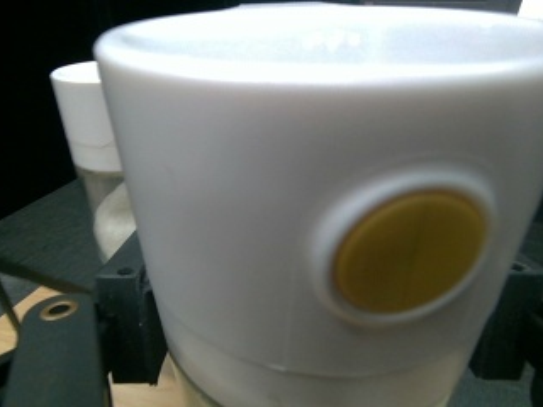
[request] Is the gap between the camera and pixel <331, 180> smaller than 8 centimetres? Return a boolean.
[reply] True
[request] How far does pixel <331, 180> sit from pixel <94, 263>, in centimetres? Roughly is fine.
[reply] 22 centimetres
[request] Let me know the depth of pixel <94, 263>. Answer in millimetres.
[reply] 224 millimetres
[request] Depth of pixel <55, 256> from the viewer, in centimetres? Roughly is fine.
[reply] 23 centimetres
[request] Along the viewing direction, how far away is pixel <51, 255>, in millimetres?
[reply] 229 millimetres
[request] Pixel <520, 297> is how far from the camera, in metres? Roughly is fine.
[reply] 0.07 metres
